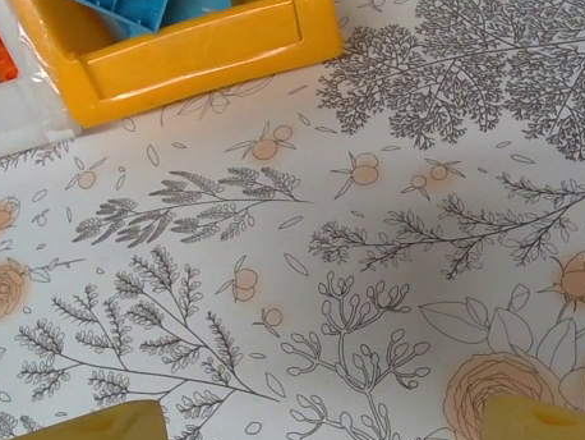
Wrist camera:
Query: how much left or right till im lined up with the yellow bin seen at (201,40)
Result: 4.7 cm to the left
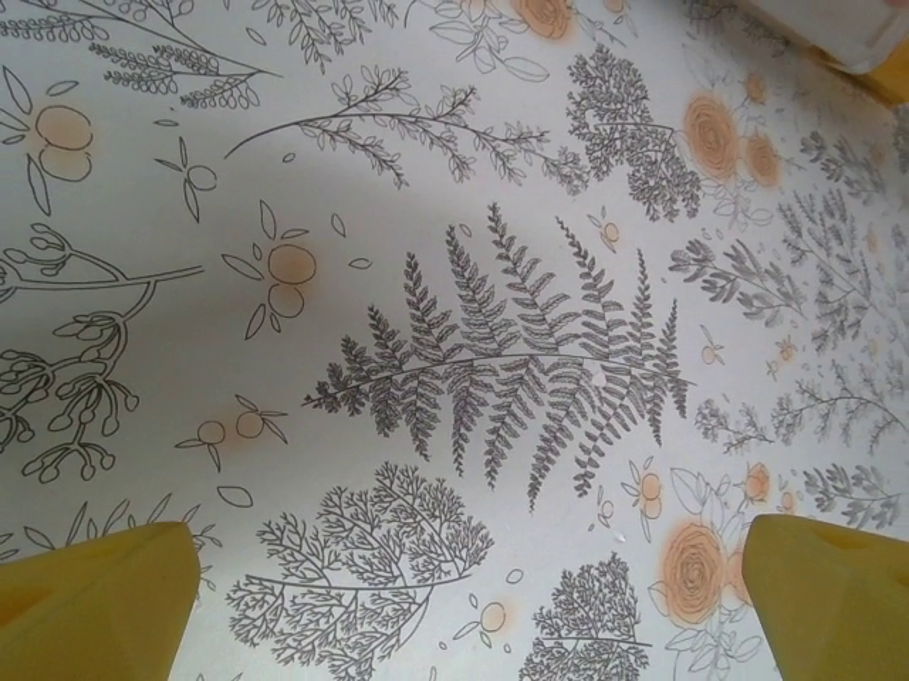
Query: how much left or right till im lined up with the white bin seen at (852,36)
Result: 19.2 cm to the right
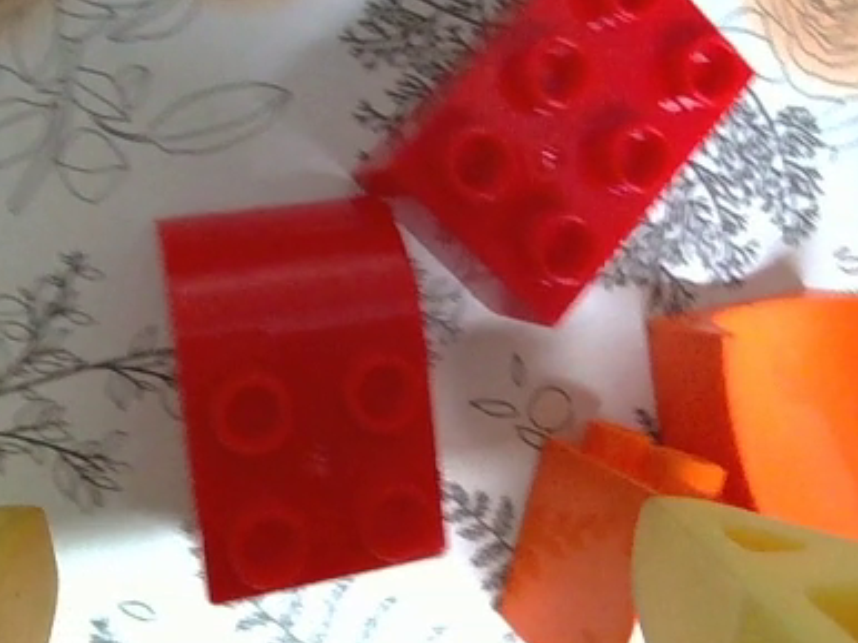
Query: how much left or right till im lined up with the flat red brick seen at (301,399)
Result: 0.5 cm to the left
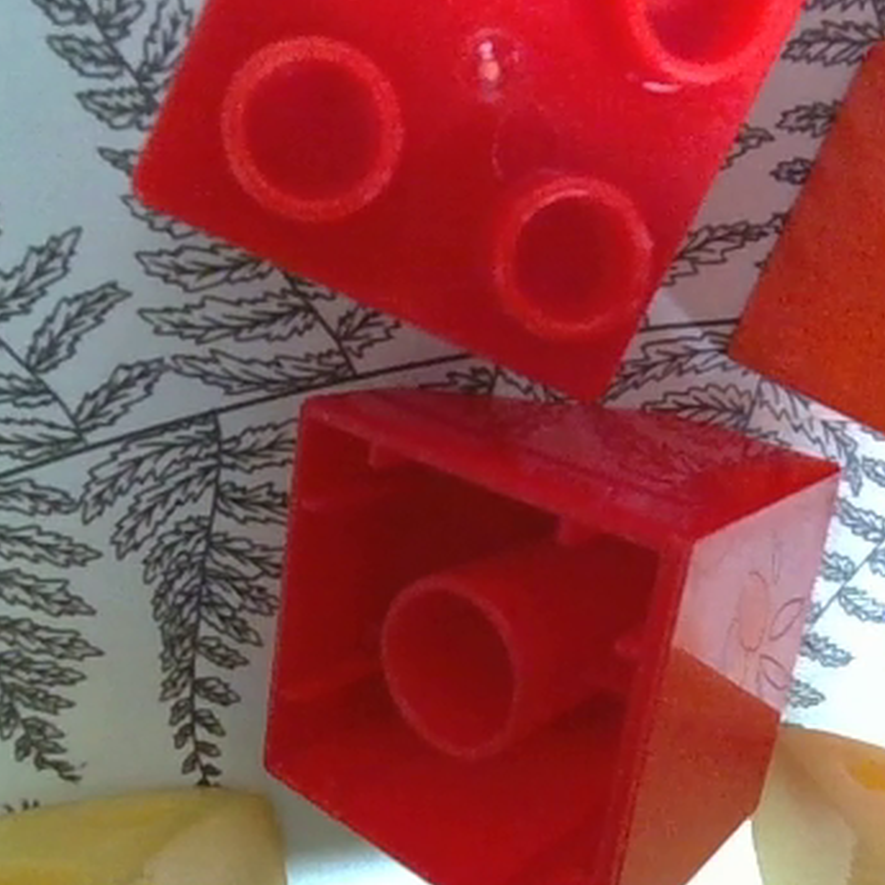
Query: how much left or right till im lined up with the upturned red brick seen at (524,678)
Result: 0.1 cm to the right
